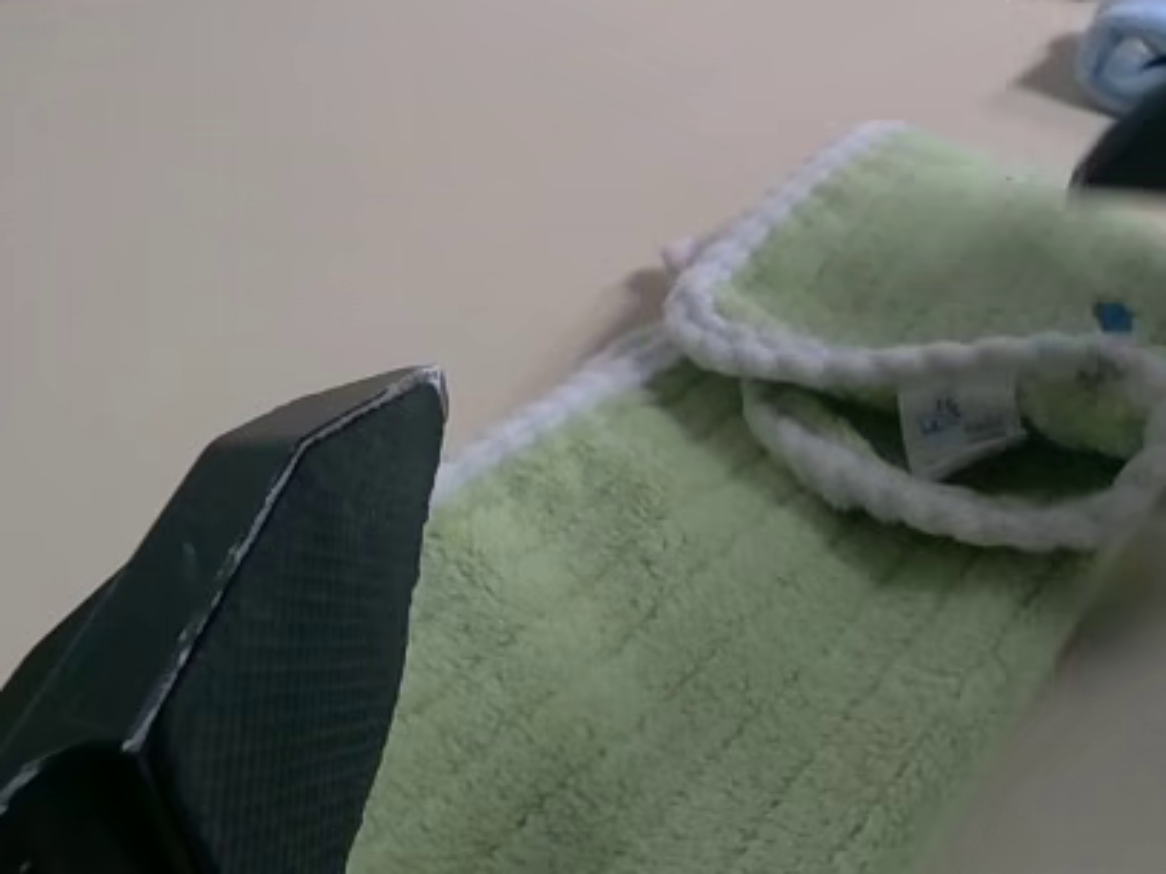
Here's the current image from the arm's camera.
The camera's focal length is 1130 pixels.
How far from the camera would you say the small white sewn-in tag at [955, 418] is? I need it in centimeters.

The depth is 22.7 centimeters.

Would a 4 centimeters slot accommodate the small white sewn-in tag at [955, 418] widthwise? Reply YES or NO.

YES

